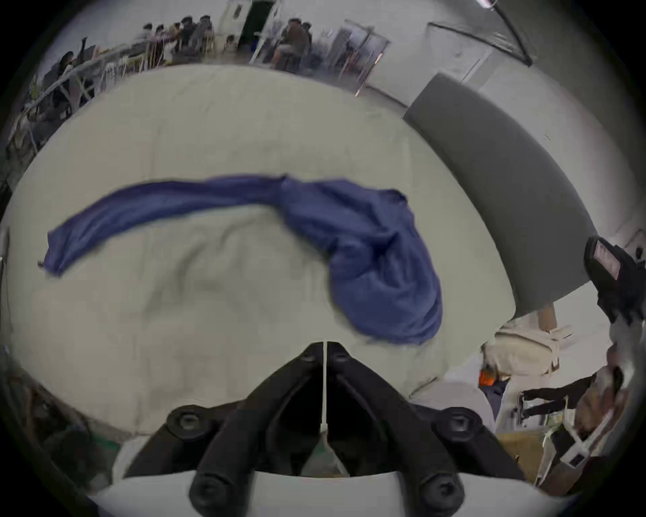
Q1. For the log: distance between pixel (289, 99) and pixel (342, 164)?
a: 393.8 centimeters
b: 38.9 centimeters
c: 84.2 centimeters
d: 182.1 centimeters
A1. b

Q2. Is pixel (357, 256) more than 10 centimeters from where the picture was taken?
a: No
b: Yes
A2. b

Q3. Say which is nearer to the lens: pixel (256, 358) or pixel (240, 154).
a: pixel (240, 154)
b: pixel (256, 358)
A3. b

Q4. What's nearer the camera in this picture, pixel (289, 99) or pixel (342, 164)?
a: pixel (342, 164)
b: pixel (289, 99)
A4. a

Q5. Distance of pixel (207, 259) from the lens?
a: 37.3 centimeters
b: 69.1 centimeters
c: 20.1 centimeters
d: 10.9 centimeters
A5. c

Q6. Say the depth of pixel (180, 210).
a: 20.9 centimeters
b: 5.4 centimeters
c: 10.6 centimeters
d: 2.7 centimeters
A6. a

